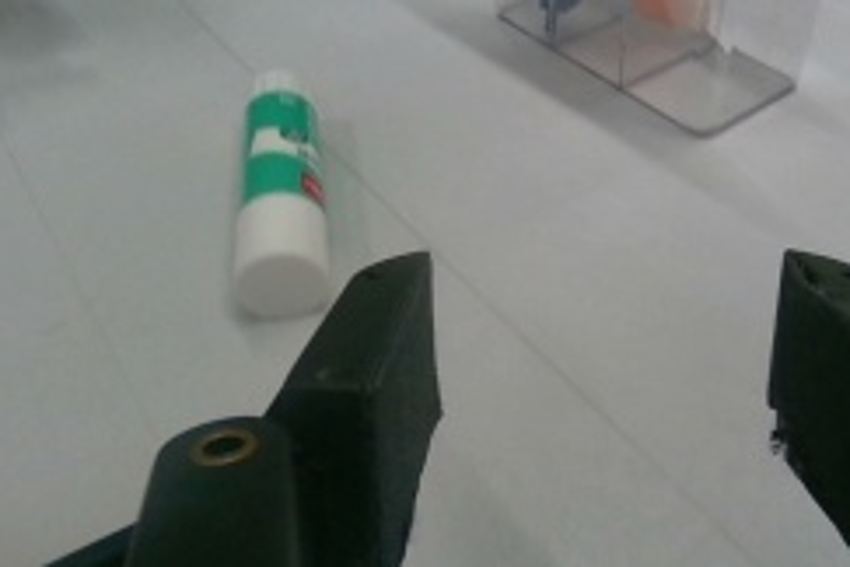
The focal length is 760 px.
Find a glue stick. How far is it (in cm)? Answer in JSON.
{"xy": [285, 285], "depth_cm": 20.7}
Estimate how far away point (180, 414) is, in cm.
19.6
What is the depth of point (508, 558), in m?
0.168
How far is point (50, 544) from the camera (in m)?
0.172
